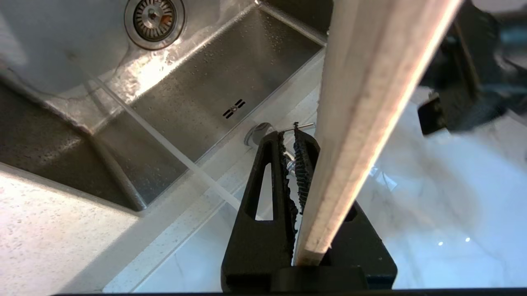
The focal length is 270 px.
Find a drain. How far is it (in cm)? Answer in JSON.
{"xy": [154, 17], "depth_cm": 47.0}
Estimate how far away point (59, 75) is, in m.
0.42
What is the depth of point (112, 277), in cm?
49.3
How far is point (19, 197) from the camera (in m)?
0.26
